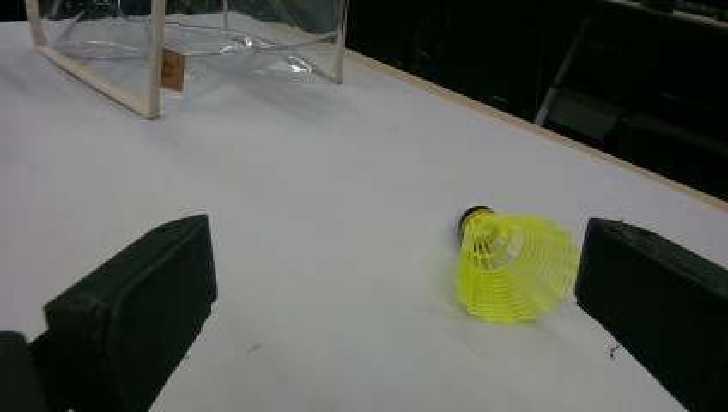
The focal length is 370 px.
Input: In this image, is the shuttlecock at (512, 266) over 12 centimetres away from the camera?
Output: yes
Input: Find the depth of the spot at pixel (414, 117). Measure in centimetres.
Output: 40.6
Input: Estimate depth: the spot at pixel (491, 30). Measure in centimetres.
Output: 173.0
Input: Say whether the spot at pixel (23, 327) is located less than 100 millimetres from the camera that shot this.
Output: no
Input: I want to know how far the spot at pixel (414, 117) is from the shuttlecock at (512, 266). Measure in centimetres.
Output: 22.7
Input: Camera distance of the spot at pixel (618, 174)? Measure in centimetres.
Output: 36.7
